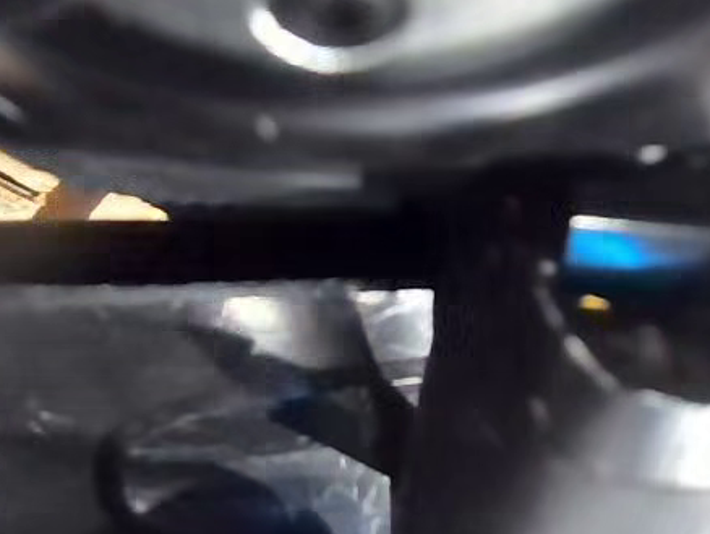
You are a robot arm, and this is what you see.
The distance from the camera to pixel (331, 224) is 7.5 centimetres.
In camera coordinates, pixel (183, 348) has a depth of 12.0 centimetres.
Pixel (102, 354) sits 12.6 centimetres from the camera.
